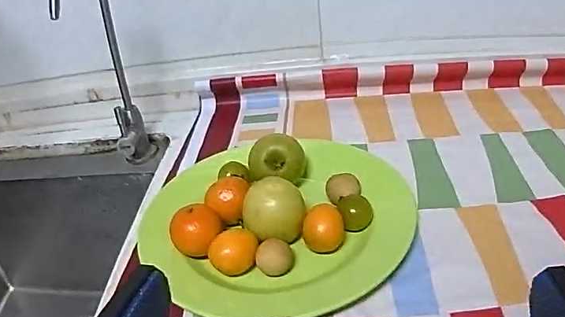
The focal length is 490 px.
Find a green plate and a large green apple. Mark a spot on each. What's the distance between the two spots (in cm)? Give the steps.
Green plate: pixel (322, 283), depth ≈ 31.8 cm
Large green apple: pixel (274, 155), depth ≈ 40.4 cm
Gap across the image ≈ 9.5 cm
Depth gap = 40.4 - 31.8 = 8.6 cm
Total distance = sqrt(gap across the image^2 + depth gap^2) = sqrt(9.5^2 + 8.6^2) = 12.8 cm
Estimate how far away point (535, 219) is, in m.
0.377
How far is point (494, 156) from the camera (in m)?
0.460
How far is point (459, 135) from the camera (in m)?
0.500
